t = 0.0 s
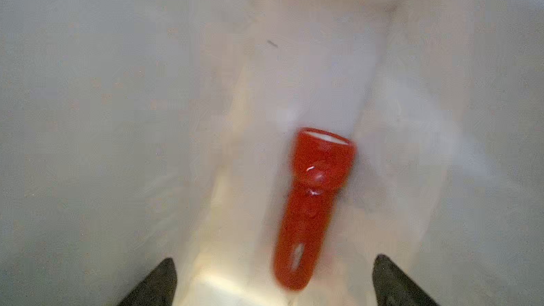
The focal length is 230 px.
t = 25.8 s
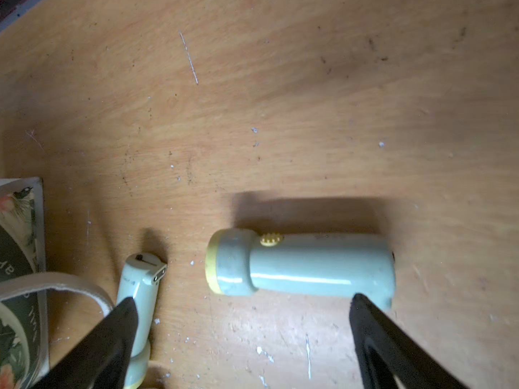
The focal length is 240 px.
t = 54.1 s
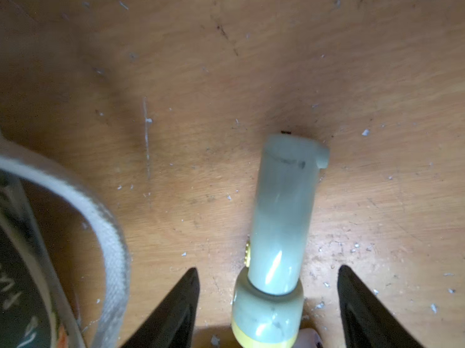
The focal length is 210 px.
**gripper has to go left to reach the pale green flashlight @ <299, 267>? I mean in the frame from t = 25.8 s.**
no

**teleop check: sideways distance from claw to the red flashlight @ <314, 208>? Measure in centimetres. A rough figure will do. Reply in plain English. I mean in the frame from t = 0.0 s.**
Roughly 3 centimeters right.

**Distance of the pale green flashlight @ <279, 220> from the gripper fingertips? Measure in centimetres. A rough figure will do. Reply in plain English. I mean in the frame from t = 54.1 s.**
Close to 3 centimeters.

